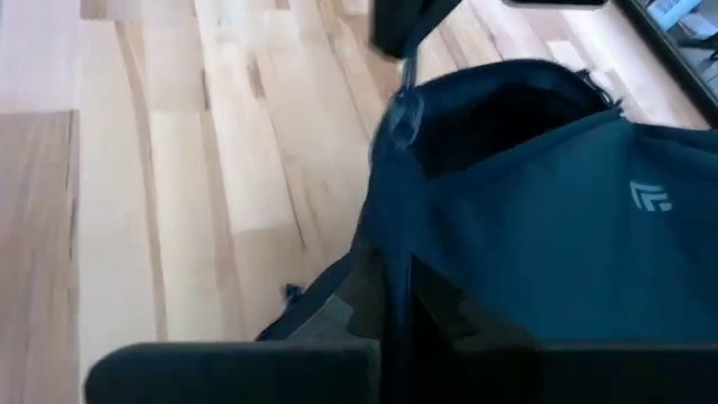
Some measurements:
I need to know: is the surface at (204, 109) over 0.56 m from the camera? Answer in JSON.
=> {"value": false}
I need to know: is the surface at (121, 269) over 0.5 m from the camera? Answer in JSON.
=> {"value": false}
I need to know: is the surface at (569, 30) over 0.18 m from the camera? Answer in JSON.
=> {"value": true}
